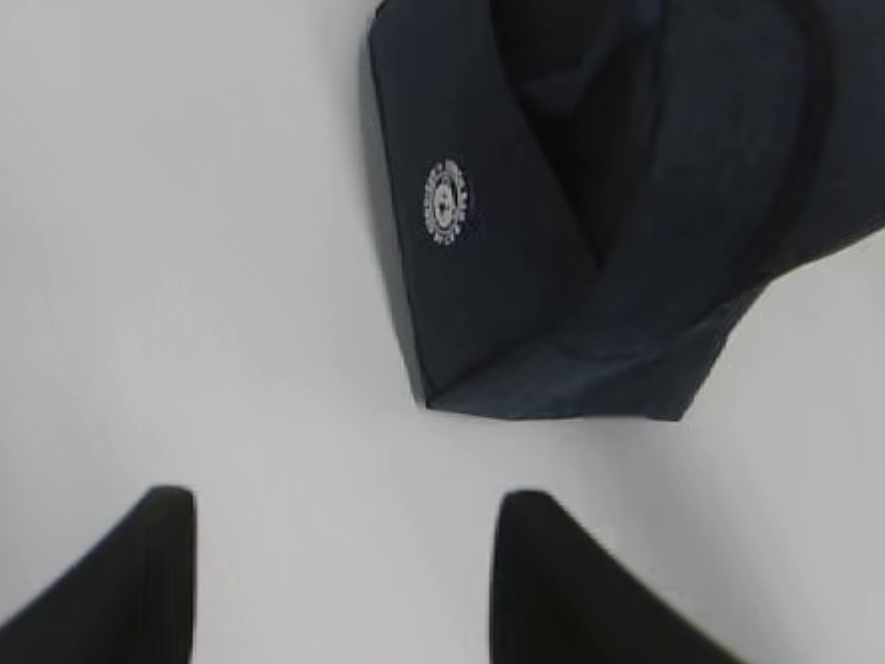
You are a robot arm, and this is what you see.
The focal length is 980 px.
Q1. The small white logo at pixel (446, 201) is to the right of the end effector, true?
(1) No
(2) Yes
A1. (2) Yes

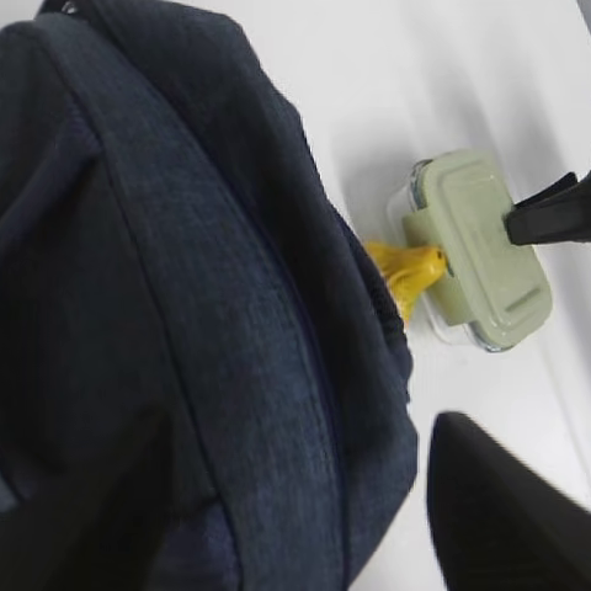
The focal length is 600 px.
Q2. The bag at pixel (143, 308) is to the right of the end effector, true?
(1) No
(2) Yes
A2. (1) No

